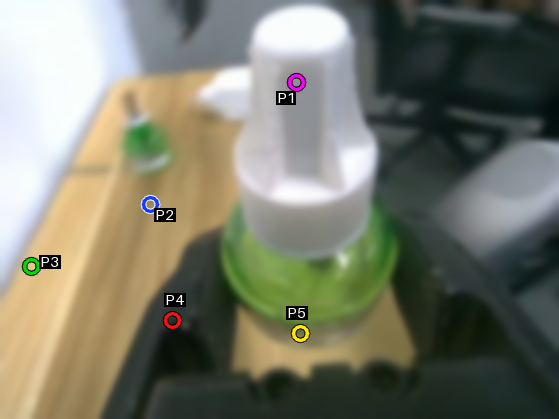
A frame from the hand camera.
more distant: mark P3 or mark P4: mark P3
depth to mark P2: 332 millimetres
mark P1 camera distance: 58 millimetres
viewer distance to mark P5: 76 millimetres
